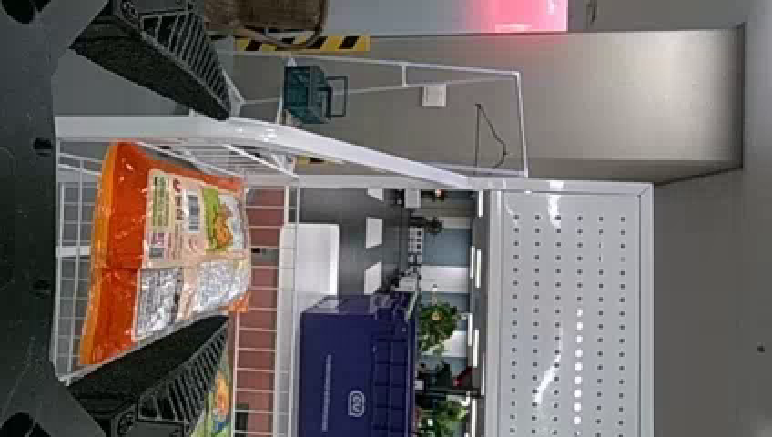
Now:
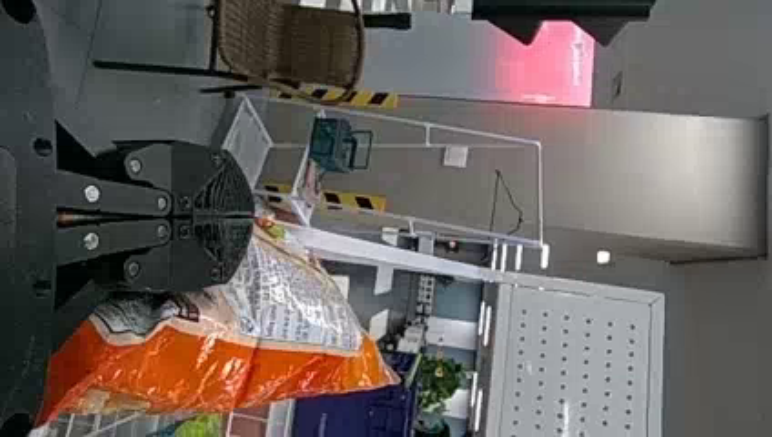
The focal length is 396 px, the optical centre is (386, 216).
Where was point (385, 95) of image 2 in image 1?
[356, 38]
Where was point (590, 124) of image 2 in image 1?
[569, 49]
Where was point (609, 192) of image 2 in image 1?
[589, 117]
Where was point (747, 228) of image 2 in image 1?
[723, 141]
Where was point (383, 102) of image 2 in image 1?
[354, 46]
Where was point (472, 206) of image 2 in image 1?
[455, 145]
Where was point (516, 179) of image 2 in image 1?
[497, 113]
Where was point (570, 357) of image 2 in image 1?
[564, 255]
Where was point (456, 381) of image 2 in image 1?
[452, 323]
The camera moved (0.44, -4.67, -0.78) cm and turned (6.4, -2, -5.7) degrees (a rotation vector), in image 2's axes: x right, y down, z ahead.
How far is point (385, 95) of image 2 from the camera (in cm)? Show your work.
Same point in image 1: (356, 38)
Lens distortion: small
Corrected for the turn = (356, 38) rotated by (-6.4, 2, 5.7) degrees = (386, 88)
Parallax in y = 88 - 95 = -7 px, too small to triangulate
Depth by eye ≈ 232.1 cm
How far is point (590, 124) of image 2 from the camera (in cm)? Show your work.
Same point in image 1: (569, 49)
Lens distortion: small
Corrected for the turn = (569, 49) rotated by (-6.4, 2, 5.7) degrees = (592, 115)
Parallax in y = 115 - 124 = -9 px, too small to triangulate
Depth by eye ≈ 210.9 cm
